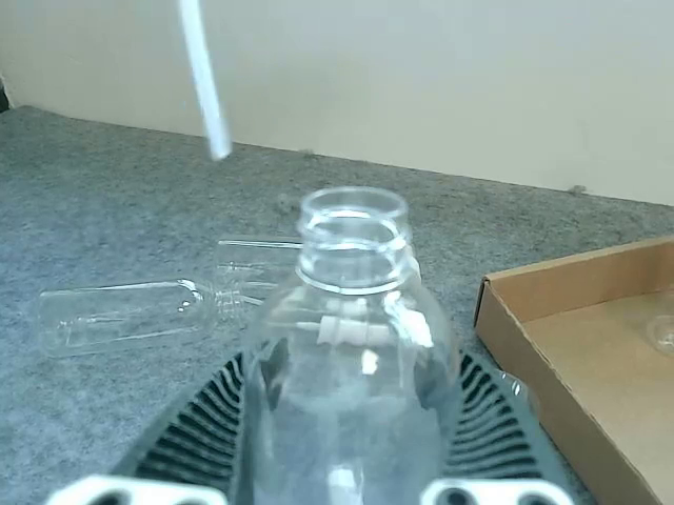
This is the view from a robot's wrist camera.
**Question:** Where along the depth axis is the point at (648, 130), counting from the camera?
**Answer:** 38.7 cm

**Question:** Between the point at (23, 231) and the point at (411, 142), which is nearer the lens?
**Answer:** the point at (23, 231)

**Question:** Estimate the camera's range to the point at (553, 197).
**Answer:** 42.7 cm

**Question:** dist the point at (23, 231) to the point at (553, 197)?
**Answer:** 45.9 cm

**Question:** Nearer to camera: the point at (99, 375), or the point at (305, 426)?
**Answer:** the point at (305, 426)

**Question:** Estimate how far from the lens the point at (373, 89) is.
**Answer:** 45.7 cm

